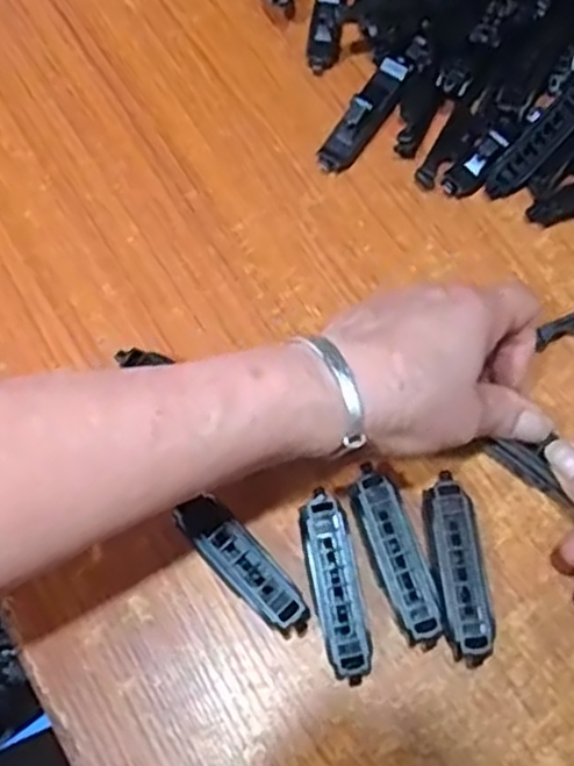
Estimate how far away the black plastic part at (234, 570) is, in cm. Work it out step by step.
Endpoints: (186, 502), (301, 627)
Physical size ≈ 7.7 cm
Size in the image = √((301 − 186)² + (627 − 502)²) = 170 px
Focal length ≈ 840 px
Distance = focal length × physical size ÷ size in the image = 840 × 7.7 ÷ 170 = 38.0 cm
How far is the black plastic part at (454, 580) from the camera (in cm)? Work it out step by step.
Endpoints: (441, 471), (478, 665)
Physical size ≈ 9.0 cm
Size in the image = √((478 − 441)² + (665 − 471)²) = 197 px
Distance = focal length × physical size ÷ size in the image = 840 × 9.0 ÷ 197 = 38.4 cm
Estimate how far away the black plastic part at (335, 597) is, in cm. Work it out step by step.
Endpoints: (317, 488), (354, 684)
Physical size ≈ 8.9 cm
Size in the image = √((354 − 317)² + (684 − 488)²) = 199 px
Distance = focal length × physical size ÷ size in the image = 840 × 8.9 ÷ 199 = 37.6 cm
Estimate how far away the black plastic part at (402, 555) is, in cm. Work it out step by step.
Endpoints: (362, 464), (433, 644)
Physical size ≈ 8.8 cm
Size in the image = √((433 − 362)² + (644 − 464)²) = 193 px
Distance = focal length × physical size ÷ size in the image = 840 × 8.8 ÷ 193 = 38.3 cm
